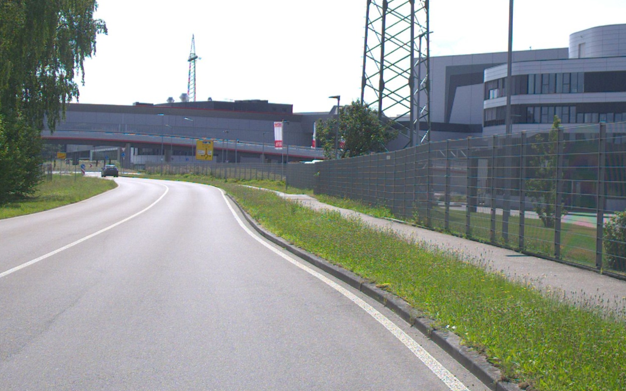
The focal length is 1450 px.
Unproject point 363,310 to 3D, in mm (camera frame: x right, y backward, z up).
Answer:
(534, -15576, -1227)

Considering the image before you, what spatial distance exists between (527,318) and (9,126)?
4037 cm

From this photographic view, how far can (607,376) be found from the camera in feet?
29.4

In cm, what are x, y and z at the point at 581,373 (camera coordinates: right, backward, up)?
(169, -919, -112)

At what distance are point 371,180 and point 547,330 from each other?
42.9 metres

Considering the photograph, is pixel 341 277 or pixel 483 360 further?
pixel 341 277

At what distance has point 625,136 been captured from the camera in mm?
20050

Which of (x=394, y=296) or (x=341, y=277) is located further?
(x=341, y=277)

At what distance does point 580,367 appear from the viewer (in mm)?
9328

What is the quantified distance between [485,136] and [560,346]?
20.4 m

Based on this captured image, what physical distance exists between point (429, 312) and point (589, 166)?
8.35 metres

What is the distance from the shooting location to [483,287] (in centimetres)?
1627

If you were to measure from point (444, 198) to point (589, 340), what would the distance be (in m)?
24.5

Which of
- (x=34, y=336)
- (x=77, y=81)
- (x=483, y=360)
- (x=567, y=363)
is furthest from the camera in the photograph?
(x=77, y=81)

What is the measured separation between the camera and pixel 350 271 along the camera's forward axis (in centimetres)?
1978

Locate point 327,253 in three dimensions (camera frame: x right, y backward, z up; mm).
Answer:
(237, -23431, -937)

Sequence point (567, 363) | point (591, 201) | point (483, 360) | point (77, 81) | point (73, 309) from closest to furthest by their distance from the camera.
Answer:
1. point (567, 363)
2. point (483, 360)
3. point (73, 309)
4. point (591, 201)
5. point (77, 81)

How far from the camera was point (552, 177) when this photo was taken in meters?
24.4

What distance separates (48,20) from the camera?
56.2m

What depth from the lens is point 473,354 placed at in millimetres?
11284

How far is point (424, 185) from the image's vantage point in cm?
3908

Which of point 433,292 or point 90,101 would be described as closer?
point 433,292

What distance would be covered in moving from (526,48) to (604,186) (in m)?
7.13
